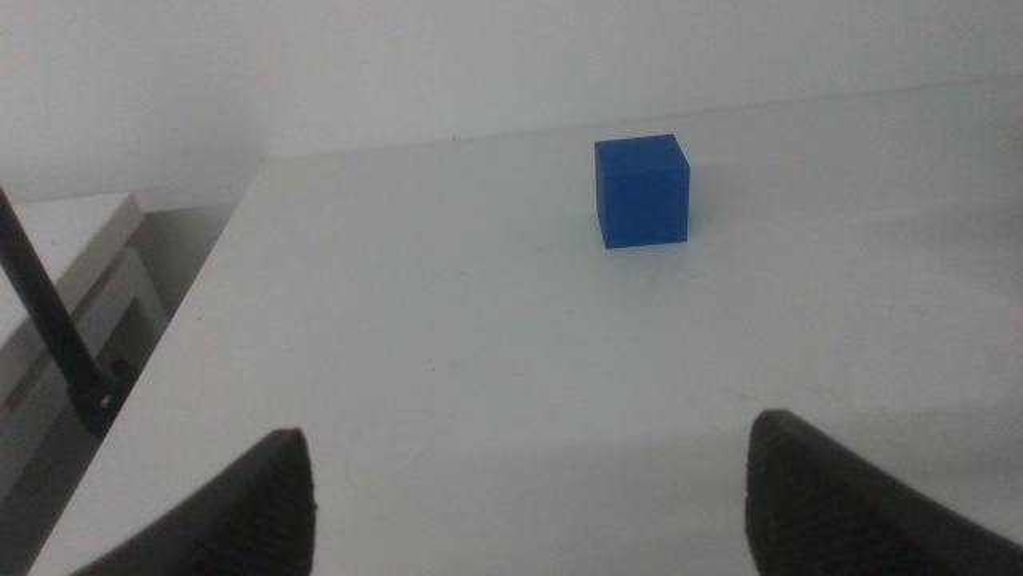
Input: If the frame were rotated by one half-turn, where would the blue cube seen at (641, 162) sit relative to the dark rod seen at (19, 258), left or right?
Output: Left
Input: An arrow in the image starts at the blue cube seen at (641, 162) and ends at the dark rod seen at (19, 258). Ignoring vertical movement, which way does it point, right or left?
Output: Left
